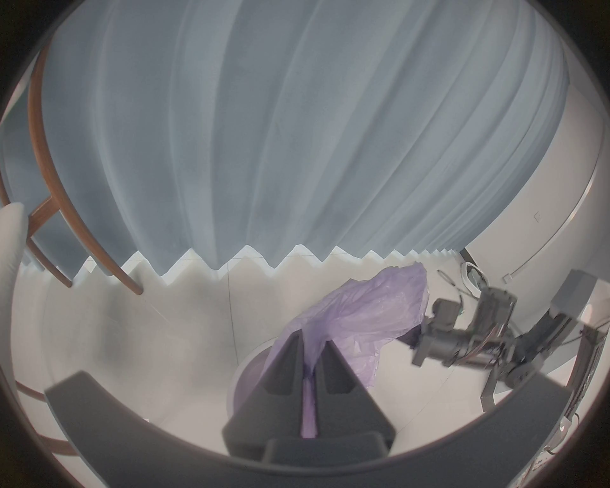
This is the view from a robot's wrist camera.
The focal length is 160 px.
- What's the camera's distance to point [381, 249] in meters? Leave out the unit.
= 0.787
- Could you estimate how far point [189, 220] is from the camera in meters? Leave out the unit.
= 0.362
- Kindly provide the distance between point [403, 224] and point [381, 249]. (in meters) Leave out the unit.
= 0.186
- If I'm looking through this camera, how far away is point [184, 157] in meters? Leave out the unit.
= 0.215
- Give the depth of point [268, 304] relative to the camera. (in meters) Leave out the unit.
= 0.528
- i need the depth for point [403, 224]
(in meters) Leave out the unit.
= 0.646
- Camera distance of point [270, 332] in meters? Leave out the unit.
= 0.471
